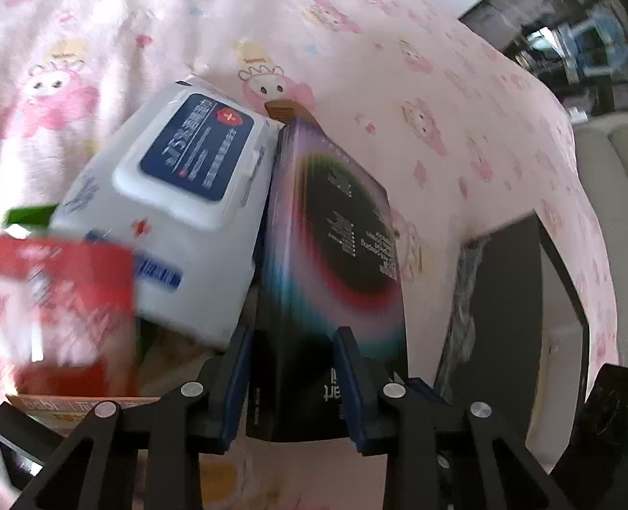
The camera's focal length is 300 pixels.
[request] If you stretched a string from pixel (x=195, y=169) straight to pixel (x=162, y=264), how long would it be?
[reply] approx. 4.8cm
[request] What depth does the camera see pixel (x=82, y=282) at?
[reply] approx. 8.7cm
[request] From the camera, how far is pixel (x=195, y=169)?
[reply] approx. 12.5cm
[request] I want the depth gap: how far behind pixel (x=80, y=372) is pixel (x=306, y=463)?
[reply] approx. 7.2cm
